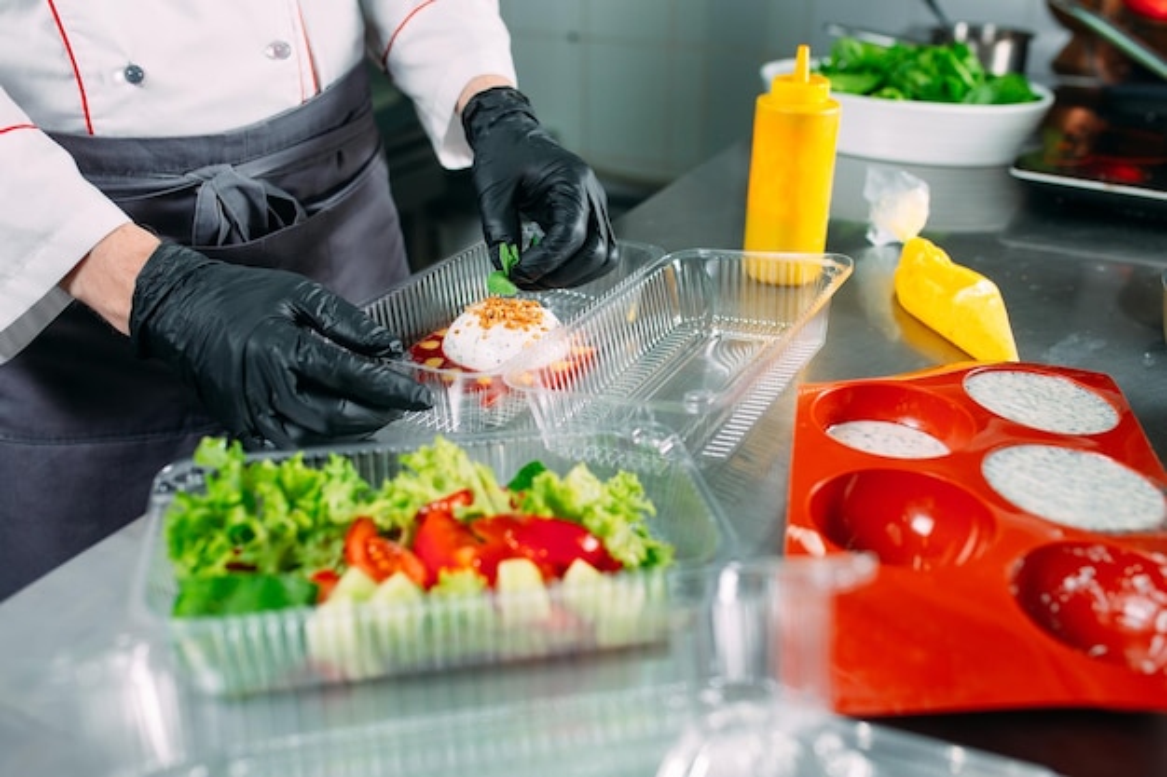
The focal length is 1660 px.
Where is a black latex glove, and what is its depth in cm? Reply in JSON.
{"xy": [269, 351], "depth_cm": 80.7}
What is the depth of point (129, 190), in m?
0.947
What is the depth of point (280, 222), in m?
1.003
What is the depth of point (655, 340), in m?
0.980
